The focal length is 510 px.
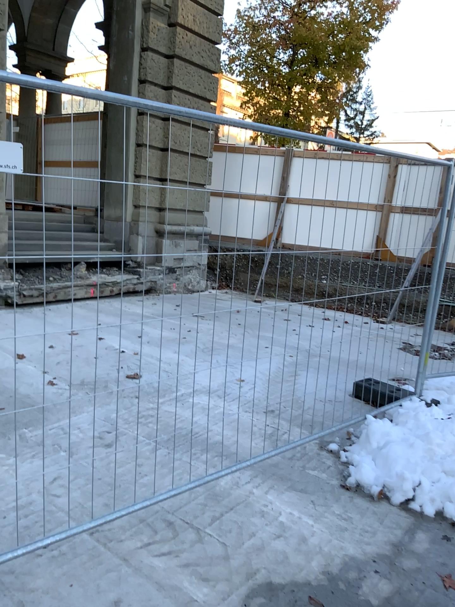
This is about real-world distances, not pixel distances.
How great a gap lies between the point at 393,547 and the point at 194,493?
1050mm

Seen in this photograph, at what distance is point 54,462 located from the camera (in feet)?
9.17

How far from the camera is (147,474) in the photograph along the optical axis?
2980mm

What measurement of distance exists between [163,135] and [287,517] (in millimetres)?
1974

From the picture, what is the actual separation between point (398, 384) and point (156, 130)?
3267 mm

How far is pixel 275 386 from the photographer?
441 centimetres

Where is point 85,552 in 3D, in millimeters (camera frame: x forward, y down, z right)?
(2277, 1149, -635)

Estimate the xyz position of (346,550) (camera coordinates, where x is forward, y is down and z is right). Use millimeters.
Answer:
(2402, 1201, 566)

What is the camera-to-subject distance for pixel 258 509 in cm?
268

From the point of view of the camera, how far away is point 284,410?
3.98 meters

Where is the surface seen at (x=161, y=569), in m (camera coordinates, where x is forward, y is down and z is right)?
(2.22, 1.19, -0.29)

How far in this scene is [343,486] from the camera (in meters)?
2.96

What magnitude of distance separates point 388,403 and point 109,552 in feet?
8.62

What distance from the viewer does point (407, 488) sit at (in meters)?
2.85

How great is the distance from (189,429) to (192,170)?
200 cm

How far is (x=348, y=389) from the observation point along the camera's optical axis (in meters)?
4.43

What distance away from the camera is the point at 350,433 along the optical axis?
3566mm
